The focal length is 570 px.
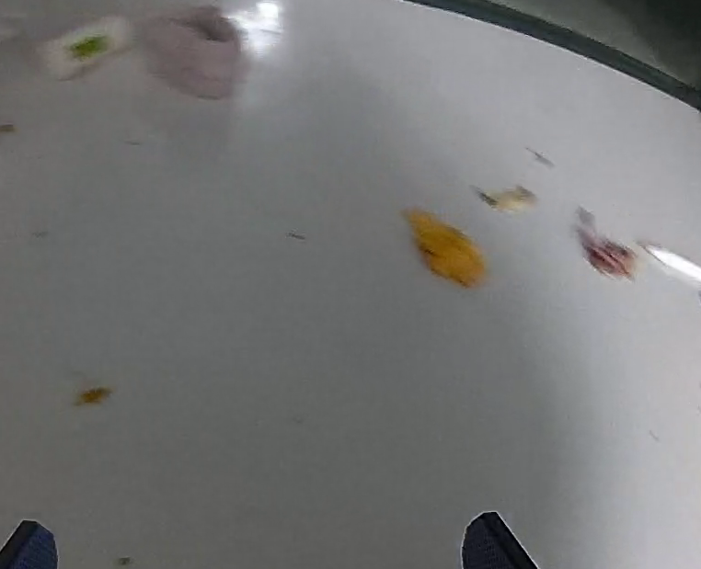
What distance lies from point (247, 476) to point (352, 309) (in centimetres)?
11.3

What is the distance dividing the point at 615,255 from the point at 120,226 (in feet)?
1.215

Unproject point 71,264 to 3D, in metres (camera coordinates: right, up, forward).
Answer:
(-0.150, 0.015, 0.282)

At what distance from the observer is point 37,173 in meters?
0.309

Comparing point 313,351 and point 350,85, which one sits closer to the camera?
point 313,351

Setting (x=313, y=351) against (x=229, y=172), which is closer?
(x=313, y=351)

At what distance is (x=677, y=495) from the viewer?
32.7 centimetres

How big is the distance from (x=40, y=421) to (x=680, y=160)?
0.682 meters

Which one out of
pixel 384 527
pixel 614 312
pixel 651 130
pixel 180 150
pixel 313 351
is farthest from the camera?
pixel 651 130

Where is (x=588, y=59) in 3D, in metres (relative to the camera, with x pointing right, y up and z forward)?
(0.307, 0.291, 0.635)

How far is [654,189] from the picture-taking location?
516 millimetres

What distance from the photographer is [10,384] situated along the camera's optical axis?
0.237 meters

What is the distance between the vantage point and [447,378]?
31.5cm

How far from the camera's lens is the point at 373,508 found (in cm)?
26.1

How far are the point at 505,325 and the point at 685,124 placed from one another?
0.537 metres

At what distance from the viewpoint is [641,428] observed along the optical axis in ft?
1.132

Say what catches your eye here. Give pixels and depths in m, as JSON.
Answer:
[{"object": "glossy white tabletop", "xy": [264, 347], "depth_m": 0.291}, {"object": "flat orange scrap", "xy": [445, 247], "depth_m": 0.366}]

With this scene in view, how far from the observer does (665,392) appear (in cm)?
37.1
